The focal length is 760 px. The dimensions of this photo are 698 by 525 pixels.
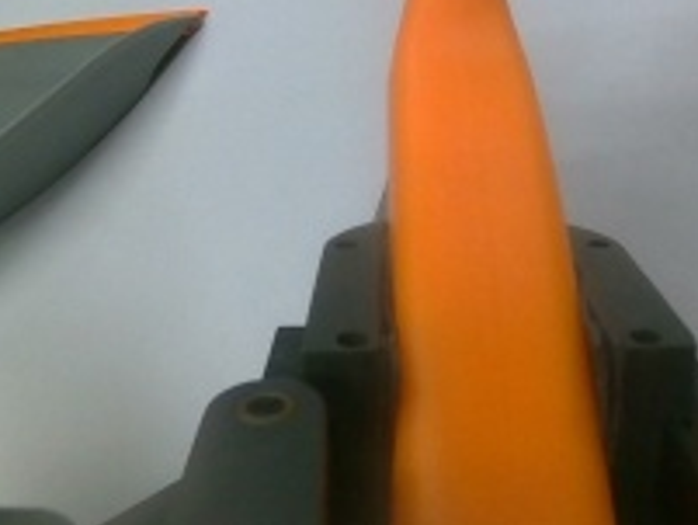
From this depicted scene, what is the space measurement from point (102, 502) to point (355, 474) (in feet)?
0.38

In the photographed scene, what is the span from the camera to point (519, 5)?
0.679 ft

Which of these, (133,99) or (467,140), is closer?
(467,140)

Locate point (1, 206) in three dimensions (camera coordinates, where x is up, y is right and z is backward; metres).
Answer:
(0.019, -0.116, -0.261)

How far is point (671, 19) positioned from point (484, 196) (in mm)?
122

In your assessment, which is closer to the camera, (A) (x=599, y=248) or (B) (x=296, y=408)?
(B) (x=296, y=408)

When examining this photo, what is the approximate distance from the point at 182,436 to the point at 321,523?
0.13 meters

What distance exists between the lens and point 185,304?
201 millimetres

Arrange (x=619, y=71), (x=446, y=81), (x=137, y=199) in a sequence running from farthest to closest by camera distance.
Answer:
(x=137, y=199) > (x=619, y=71) > (x=446, y=81)

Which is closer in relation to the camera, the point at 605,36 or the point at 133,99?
the point at 605,36

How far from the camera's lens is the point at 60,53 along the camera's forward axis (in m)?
0.32

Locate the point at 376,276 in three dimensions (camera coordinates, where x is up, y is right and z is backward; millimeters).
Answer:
(-2, 4, -91)

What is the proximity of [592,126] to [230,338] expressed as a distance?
0.325 feet

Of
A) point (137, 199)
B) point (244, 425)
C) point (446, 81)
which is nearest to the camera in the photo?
point (244, 425)

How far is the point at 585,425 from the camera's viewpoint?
0.245 ft

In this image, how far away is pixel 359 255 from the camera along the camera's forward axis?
9.7 cm

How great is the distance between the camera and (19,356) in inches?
8.74

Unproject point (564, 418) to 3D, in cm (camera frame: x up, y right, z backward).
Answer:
(-1.6, 2.1, -7.4)

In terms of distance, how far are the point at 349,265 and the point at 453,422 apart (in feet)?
0.09

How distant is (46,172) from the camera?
0.26 m

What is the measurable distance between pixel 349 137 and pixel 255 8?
9.5cm

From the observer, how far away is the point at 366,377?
0.08 metres

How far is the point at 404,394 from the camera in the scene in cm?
7.9
